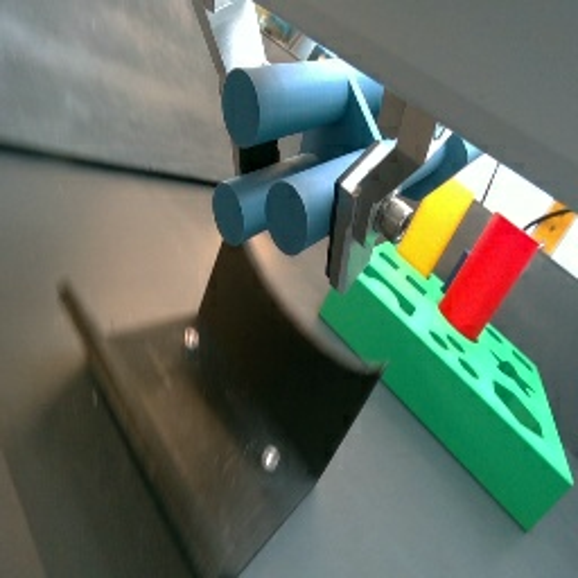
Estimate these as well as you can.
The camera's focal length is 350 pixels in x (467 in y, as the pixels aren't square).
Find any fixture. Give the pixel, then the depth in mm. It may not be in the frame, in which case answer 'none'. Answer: (204, 418), 193 millimeters
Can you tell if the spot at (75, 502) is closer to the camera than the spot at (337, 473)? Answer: Yes.
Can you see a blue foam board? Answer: No.
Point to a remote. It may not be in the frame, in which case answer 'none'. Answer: none
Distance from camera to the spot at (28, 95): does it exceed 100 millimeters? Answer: Yes.
